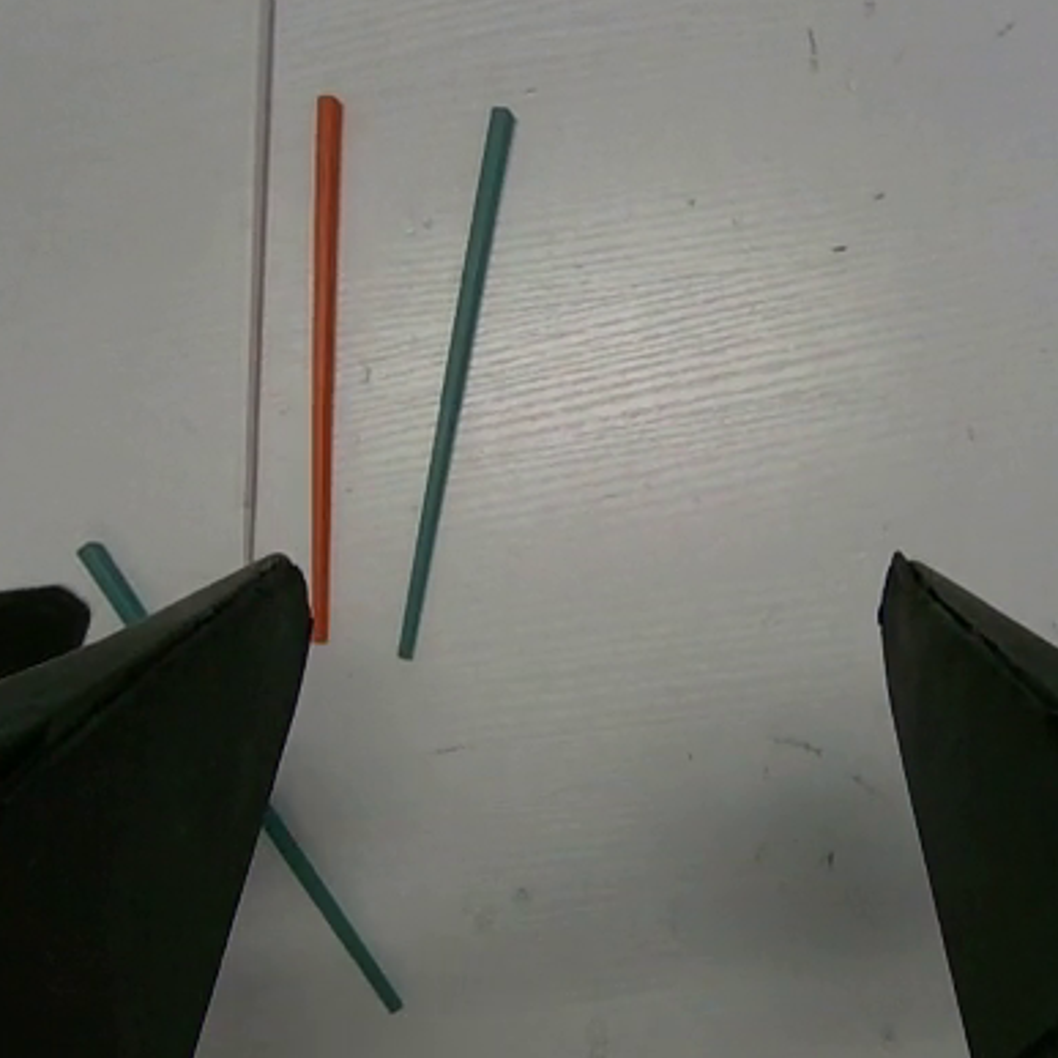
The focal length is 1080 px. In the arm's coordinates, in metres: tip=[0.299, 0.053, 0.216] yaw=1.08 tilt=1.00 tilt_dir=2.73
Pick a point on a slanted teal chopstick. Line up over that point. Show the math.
Slanted teal chopstick: at (501, 132)
Spot straight below the gripper: (692, 585)
Error right in the image ≈ -0.065 m
Error up in the image ≈ 0.153 m
Image right, in the arm's axes = (cos(yaw), sin(yaw)) = (cos(1.08), sin(1.08)) = (0.471, 0.882)
Image up, in the arm's axes = (-sin(yaw), cos(yaw)) = (-0.882, 0.471)
Move = error right × image right + error up × image up = -0.065 × (0.471, 0.882) + 0.153 × (-0.882, 0.471) = (-0.166, 0.015) m
Target = tip + move = (0.299, 0.053) + (-0.166, 0.015) = (0.133, 0.068) m
Length of the move = √((-0.166)² + 0.015²) = 0.167 m
Lined up before moving (within 0.02 m)? 0.167 ≥ 0.02, so no
